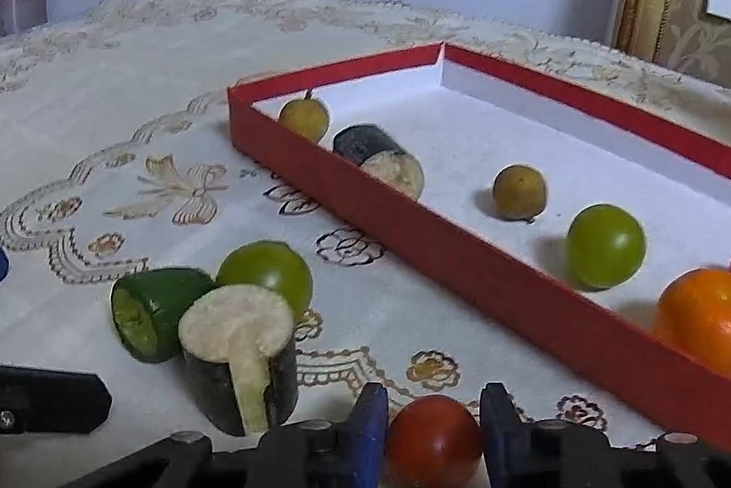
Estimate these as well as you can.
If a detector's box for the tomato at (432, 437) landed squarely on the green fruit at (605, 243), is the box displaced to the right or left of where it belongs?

right

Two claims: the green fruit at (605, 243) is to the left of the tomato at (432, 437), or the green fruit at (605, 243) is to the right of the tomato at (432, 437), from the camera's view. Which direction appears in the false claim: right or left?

left

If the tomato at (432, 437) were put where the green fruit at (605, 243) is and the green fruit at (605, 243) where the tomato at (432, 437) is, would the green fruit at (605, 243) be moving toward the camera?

yes

